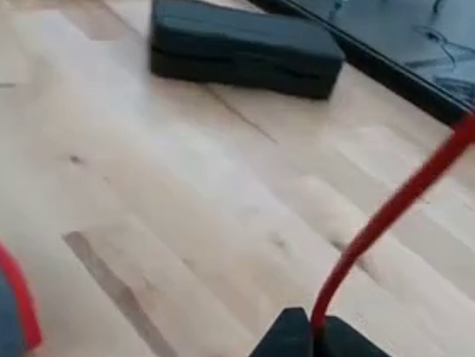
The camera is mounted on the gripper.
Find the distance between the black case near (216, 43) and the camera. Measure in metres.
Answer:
0.43
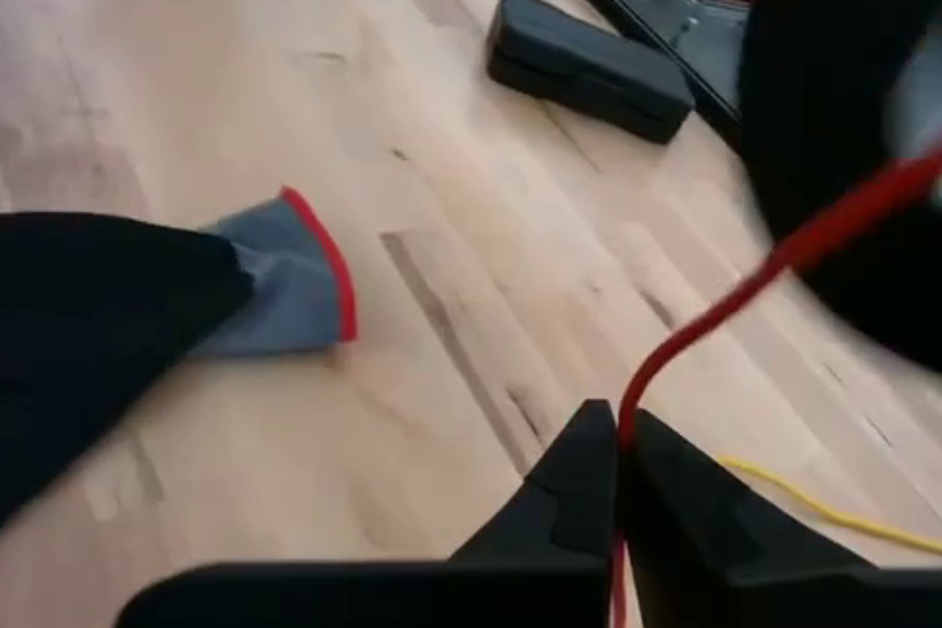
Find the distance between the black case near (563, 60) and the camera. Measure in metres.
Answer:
0.44
